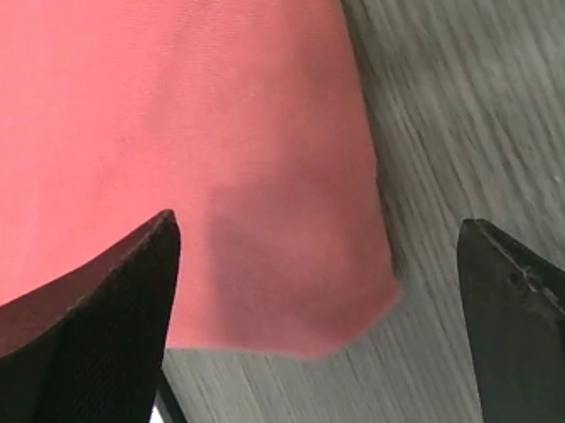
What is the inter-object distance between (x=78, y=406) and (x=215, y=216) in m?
0.11

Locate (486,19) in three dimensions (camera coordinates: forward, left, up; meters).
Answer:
(0.150, -0.049, 0.046)

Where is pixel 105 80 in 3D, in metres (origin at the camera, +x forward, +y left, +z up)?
(0.208, 0.055, 0.041)

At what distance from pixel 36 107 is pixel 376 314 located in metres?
0.13

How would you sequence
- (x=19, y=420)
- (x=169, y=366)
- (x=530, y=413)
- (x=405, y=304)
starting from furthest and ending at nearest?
(x=169, y=366) > (x=405, y=304) > (x=530, y=413) > (x=19, y=420)

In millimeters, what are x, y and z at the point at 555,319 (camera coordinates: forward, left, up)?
(88, -37, -14)

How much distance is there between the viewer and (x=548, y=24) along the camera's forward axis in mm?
144

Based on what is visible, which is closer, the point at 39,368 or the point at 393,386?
the point at 39,368

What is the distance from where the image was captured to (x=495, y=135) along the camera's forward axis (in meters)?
0.16

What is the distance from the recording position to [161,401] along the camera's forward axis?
250 millimetres

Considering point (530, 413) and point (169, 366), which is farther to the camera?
point (169, 366)

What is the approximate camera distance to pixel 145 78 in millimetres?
199

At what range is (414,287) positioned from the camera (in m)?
0.18

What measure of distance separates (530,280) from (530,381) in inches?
0.60

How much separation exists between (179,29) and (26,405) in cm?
13.2

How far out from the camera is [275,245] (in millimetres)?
192

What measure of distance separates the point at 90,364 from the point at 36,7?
15.2 cm

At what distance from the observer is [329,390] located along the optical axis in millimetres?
212

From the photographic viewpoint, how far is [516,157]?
15.7 centimetres

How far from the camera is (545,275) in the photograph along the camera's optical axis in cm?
10.4

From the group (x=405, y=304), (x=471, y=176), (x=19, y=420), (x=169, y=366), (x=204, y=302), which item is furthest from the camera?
(x=169, y=366)

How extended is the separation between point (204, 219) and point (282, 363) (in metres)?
0.05

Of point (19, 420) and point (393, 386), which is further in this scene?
point (393, 386)
